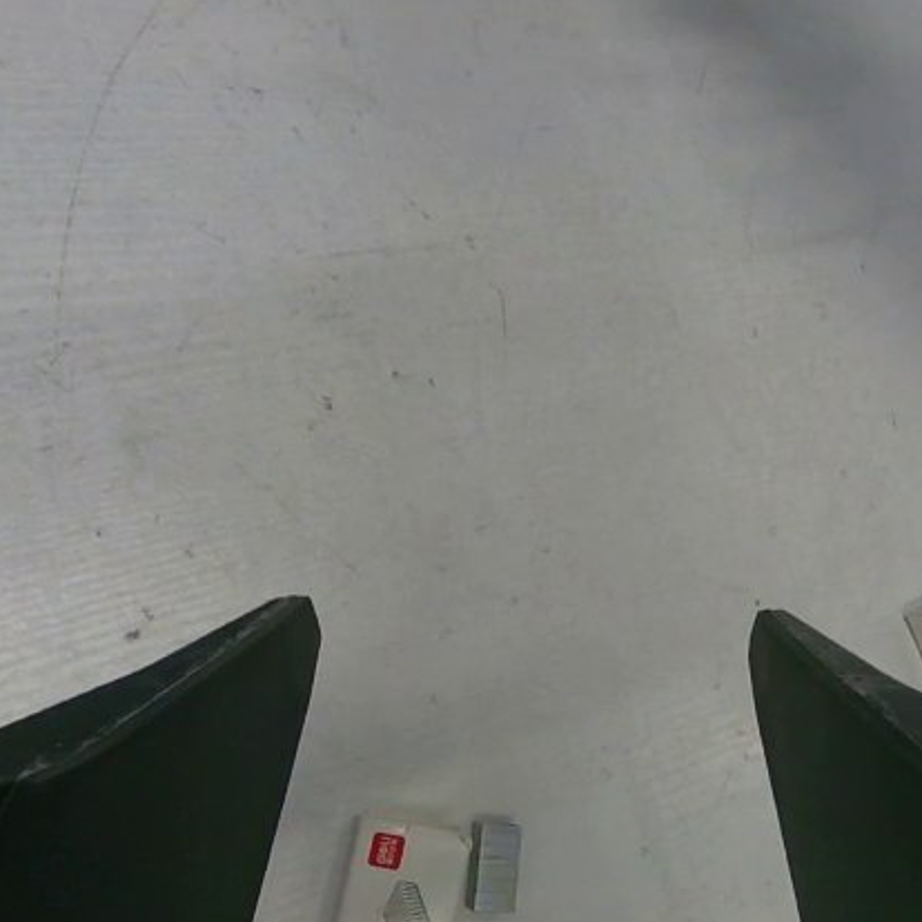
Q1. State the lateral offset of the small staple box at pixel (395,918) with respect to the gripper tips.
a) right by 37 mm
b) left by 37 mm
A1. b

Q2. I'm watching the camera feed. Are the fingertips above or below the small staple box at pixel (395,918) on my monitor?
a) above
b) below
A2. a

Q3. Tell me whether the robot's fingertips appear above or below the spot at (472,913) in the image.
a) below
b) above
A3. b

